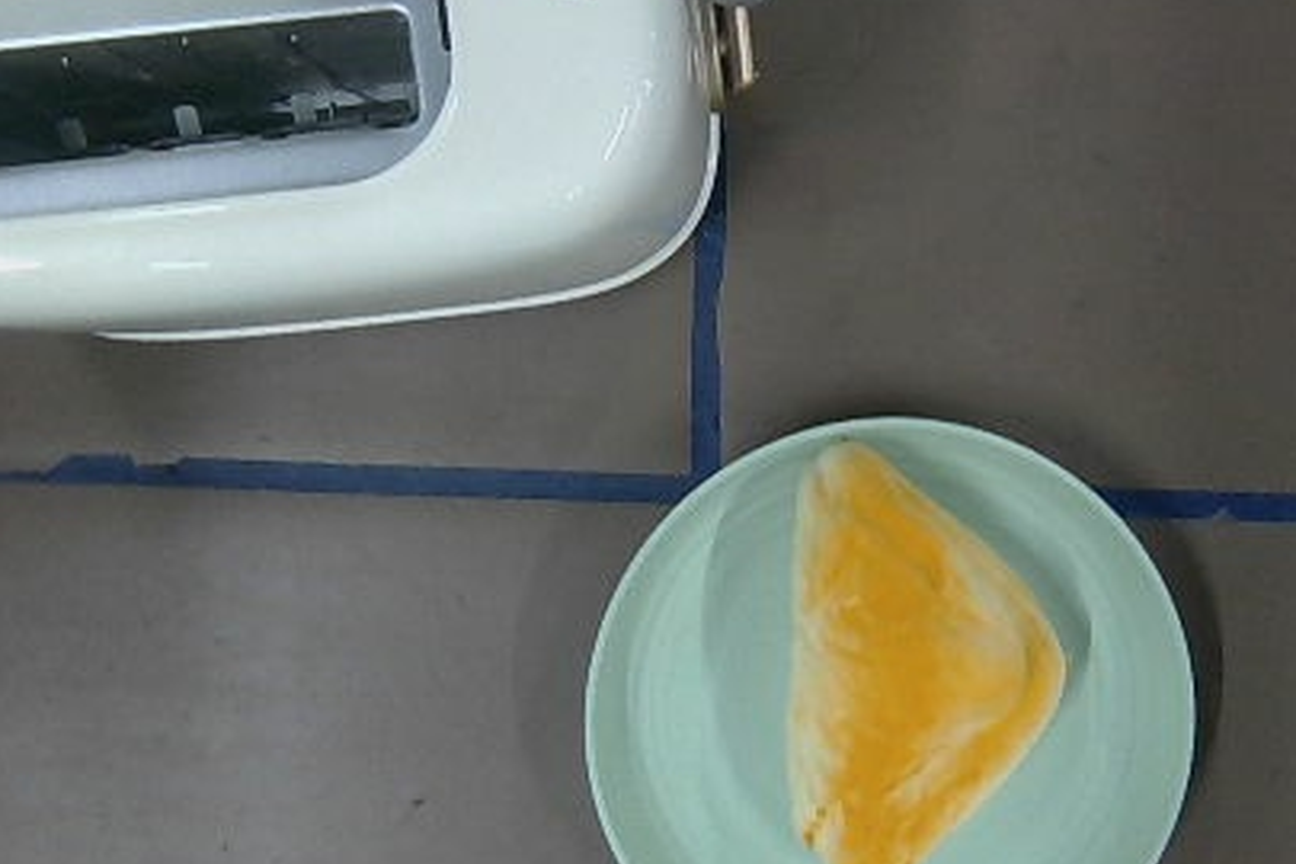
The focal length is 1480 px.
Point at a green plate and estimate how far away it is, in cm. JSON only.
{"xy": [1064, 849], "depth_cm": 50.2}
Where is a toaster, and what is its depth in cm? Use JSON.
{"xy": [452, 113], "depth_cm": 33.0}
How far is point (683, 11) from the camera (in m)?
0.34
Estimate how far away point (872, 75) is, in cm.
49.1
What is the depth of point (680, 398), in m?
0.50
